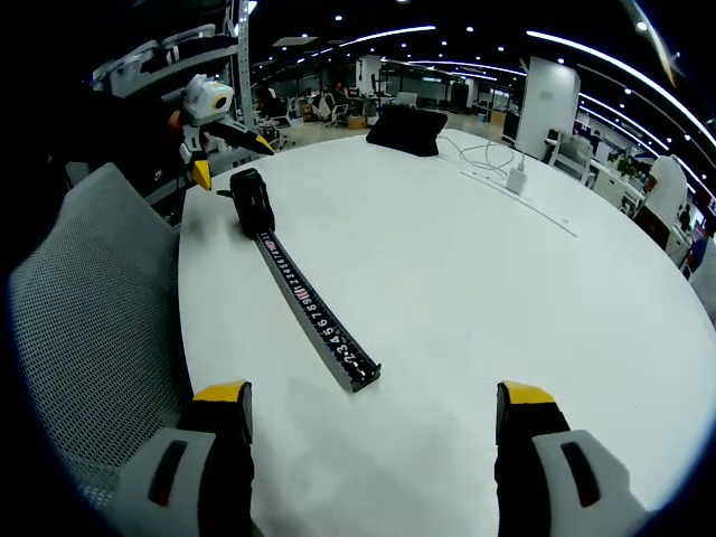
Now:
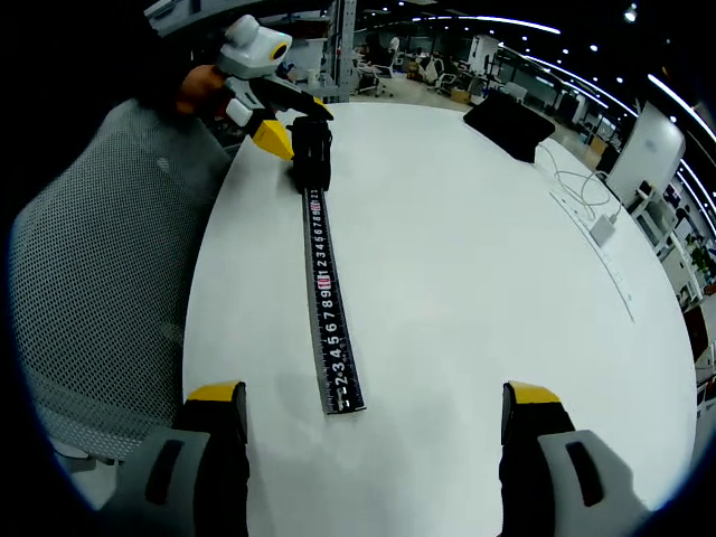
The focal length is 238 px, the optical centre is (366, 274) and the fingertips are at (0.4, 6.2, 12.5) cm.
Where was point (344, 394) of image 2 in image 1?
[357, 367]
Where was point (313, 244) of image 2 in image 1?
[281, 270]
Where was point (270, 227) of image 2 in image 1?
[237, 271]
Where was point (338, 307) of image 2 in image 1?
[321, 306]
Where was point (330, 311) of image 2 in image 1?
[316, 312]
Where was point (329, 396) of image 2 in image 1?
[346, 373]
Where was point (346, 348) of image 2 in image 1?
[342, 332]
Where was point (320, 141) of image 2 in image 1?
[258, 187]
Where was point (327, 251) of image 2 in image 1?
[294, 272]
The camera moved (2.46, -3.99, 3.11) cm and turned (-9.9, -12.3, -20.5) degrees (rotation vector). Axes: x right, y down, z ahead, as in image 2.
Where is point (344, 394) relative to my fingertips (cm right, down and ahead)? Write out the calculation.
Match in image 1: (357, 367)
Lens distortion: too large to triangulate
Depth: about 13.9 cm
Right of the camera: about -1.4 cm
Down from the camera: about 7.8 cm
Offset = (right, down, depth) - fingertips = (-1.4, 7.8, 13.9) - (0.4, 6.2, 12.5) = (-1.8, 1.6, 1.4) cm
Is that point where the fingertips would close? maybe
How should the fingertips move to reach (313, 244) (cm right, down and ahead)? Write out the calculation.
Match in image 1: (281, 270)
Lens distortion: too large to triangulate
Depth: about 21.2 cm
Right of the camera = (x - centre x) * depth / focal length = (313 - 366) * 21.2 / 238 = -4.7 cm
Down from the camera = (y - centre y) * depth / focal length = (244 - 274) * 21.2 / 238 = -2.7 cm
Offset = (right, down, depth) - fingertips = (-4.7, -2.7, 21.2) - (0.4, 6.2, 12.5) = (-5.1, -8.9, 8.7) cm
Is that point where the fingertips would close? no
